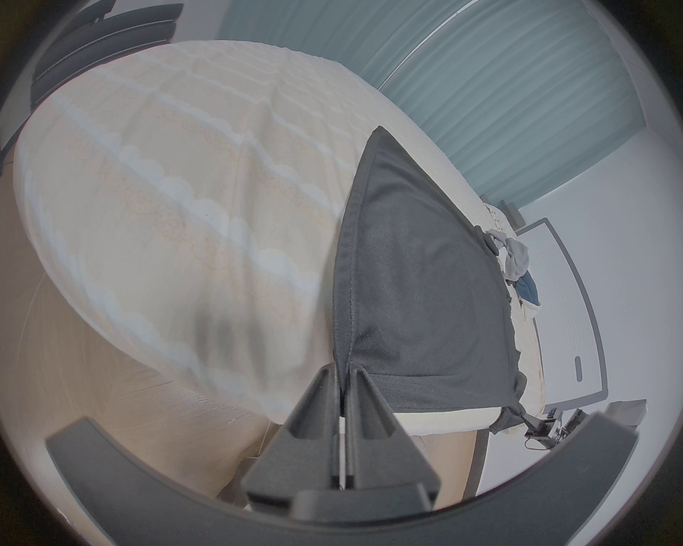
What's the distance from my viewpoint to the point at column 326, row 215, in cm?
14.9
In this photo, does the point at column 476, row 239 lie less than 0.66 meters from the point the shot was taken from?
yes
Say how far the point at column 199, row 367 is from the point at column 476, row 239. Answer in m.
0.530
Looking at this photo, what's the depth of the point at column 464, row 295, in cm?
24.9
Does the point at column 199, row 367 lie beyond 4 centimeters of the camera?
yes
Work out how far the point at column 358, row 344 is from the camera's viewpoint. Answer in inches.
4.7
